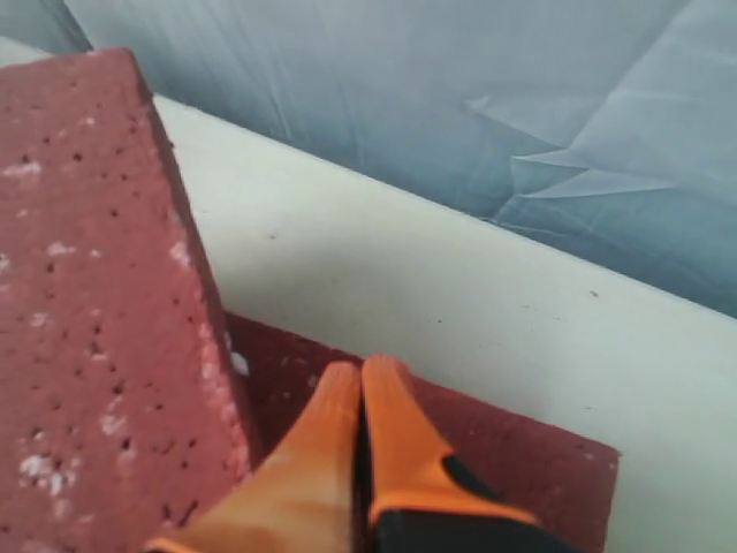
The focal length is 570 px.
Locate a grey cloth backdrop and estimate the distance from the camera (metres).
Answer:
(461,115), 0.257 metres

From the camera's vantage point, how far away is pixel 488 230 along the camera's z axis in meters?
0.233

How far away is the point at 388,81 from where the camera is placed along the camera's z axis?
252mm

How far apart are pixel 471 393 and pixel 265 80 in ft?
0.569

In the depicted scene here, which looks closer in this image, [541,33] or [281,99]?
[541,33]

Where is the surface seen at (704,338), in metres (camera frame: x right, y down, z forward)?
(0.135, 0.034, 0.229)

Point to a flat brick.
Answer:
(518, 462)

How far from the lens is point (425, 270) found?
22.4 centimetres

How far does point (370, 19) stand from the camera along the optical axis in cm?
22.3

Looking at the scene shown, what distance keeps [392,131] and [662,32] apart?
0.415ft

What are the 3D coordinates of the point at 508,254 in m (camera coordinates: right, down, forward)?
(0.057, 0.000, 0.230)

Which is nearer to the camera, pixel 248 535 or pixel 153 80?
pixel 248 535

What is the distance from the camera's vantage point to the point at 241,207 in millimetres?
224

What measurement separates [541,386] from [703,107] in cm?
11.6

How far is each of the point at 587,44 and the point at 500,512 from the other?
0.581ft

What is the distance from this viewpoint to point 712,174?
0.769 feet

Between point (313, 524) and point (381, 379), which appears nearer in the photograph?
point (313, 524)

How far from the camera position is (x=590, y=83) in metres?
0.215

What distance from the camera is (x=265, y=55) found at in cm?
26.3

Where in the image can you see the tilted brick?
(93,289)
